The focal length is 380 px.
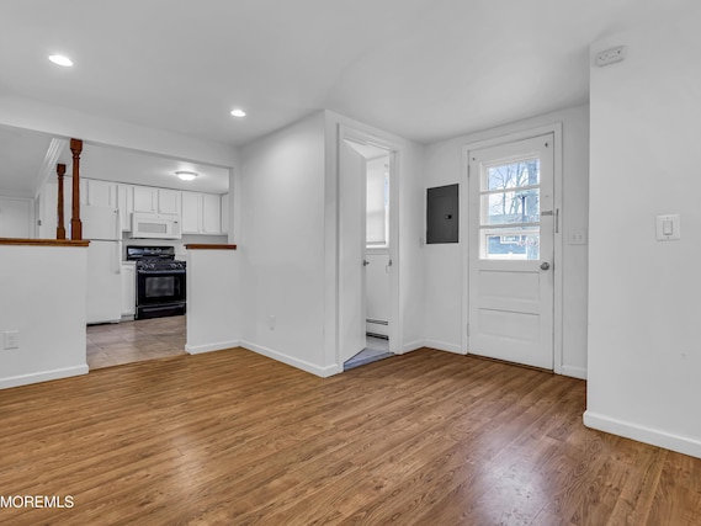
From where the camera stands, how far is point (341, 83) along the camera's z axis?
2.69 m

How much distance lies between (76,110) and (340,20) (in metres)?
2.51

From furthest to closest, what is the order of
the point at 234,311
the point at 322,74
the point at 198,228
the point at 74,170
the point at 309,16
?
the point at 198,228
the point at 234,311
the point at 74,170
the point at 322,74
the point at 309,16

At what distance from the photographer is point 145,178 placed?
5.74 m

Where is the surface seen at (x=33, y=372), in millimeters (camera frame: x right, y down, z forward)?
(-2497, 865, 2941)

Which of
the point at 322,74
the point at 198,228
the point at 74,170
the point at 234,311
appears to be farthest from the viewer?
the point at 198,228

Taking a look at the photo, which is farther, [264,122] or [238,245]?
[238,245]

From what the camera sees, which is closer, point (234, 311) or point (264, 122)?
point (264, 122)

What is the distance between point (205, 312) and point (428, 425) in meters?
2.67

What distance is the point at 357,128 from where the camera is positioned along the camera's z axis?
135 inches

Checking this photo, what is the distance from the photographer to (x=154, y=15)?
1.93m

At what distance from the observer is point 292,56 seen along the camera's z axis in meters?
2.34

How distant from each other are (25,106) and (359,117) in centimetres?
264

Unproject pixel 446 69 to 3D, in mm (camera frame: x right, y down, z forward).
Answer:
(629, -1268, 2486)

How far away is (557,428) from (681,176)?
1.51 meters

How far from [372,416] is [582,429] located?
3.98 ft

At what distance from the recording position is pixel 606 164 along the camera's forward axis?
2.16m

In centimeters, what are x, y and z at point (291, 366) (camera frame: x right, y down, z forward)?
(-54, 95, 345)

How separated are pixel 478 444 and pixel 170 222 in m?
6.15

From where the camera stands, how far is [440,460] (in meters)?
1.87

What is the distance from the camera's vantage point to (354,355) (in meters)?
3.72

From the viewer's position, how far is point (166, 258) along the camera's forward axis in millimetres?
6632

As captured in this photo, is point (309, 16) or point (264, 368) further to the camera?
point (264, 368)
